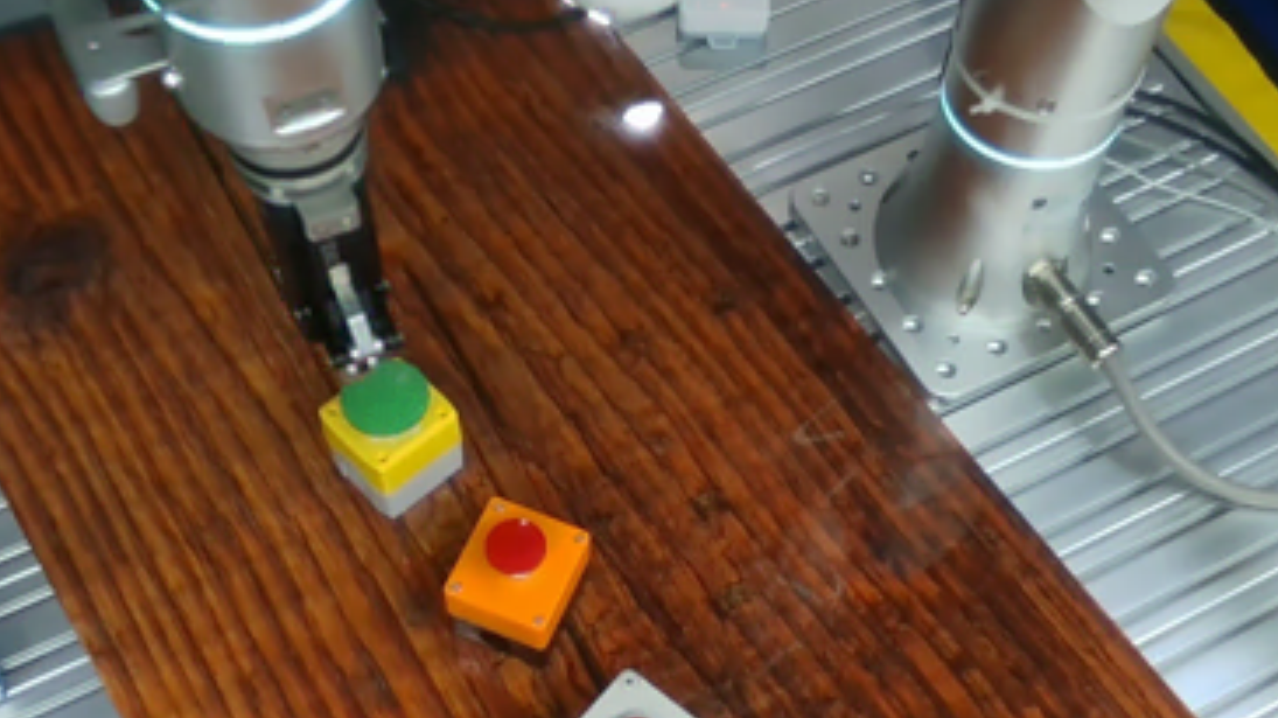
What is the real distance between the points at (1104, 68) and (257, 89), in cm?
55.8
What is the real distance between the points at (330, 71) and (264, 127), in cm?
4.1
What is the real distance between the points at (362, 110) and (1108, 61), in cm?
50.0
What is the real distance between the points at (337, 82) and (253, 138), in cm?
4.7
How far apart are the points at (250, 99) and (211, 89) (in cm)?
1.7
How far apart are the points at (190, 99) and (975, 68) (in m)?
0.541
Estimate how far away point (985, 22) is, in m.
1.018
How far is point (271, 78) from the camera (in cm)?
69.7
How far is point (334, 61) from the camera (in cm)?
70.7
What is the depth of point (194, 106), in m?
0.730
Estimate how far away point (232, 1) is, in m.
0.656
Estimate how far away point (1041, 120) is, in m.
1.042
